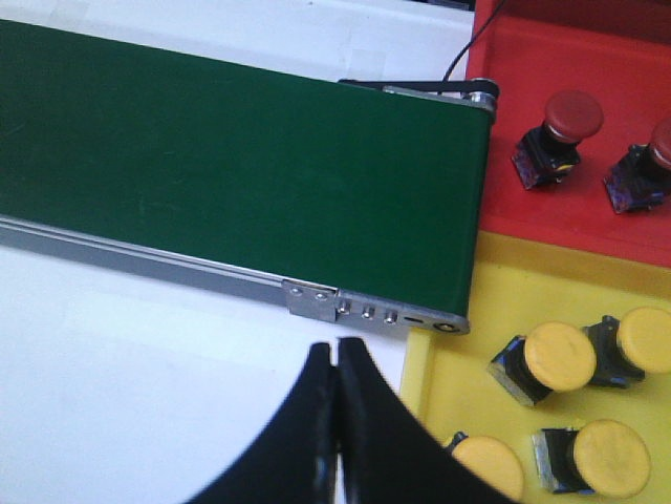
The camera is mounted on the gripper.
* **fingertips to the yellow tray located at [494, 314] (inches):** 10.9
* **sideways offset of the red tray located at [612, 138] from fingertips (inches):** right: 8.8
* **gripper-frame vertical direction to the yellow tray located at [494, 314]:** down
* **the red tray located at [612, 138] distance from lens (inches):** 16.8
